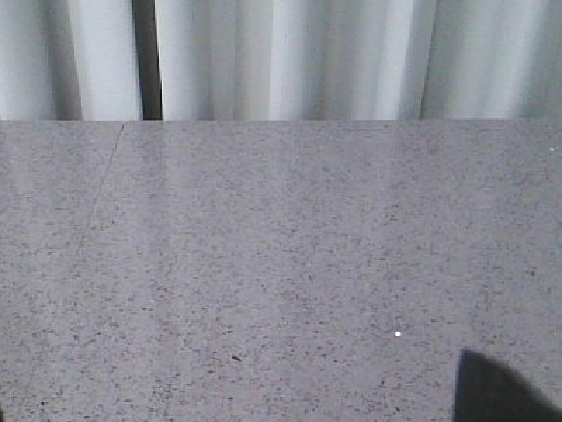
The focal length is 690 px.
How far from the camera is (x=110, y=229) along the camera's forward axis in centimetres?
54.3

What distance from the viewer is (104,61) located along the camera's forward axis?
695mm

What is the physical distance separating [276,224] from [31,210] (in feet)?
0.674

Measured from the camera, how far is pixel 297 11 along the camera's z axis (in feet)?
2.232

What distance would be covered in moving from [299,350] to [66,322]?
0.509 feet

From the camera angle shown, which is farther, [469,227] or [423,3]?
[423,3]

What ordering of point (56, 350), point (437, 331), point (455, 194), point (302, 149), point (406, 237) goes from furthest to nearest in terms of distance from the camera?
point (302, 149) > point (455, 194) > point (406, 237) > point (437, 331) > point (56, 350)

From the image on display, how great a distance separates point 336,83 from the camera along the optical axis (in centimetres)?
74.1

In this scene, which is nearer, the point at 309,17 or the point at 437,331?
the point at 437,331

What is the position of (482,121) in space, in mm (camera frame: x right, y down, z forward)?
(204, -90, 736)

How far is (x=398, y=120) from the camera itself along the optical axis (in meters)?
0.733

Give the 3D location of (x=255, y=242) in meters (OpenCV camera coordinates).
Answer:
(-0.020, 0.025, 0.536)

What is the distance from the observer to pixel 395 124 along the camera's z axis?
728mm

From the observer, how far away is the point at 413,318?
464 mm

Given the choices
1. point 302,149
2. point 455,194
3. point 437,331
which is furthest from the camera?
point 302,149

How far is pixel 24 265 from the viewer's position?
500mm

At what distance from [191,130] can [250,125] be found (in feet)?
0.200

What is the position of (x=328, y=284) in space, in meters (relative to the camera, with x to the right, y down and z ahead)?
(0.033, 0.052, 0.492)

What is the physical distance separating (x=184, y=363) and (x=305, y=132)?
0.347 metres

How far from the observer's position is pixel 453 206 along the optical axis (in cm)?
59.0

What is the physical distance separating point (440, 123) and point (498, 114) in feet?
0.229

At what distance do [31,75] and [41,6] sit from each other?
70 millimetres
